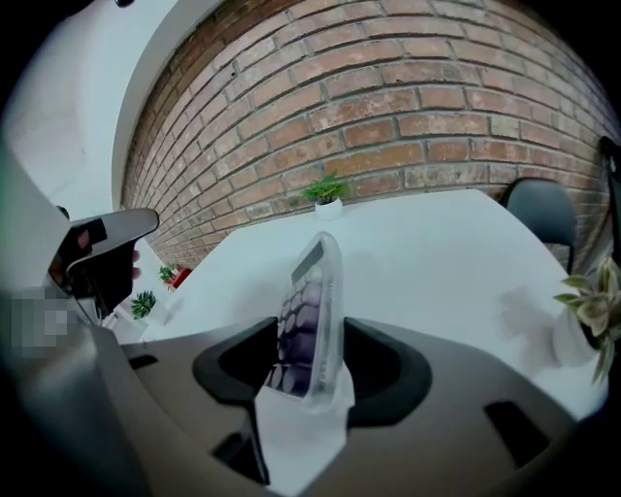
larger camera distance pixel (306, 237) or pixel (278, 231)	pixel (278, 231)
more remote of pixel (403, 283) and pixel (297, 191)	pixel (297, 191)
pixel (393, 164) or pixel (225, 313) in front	pixel (225, 313)
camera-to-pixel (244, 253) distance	35 cm
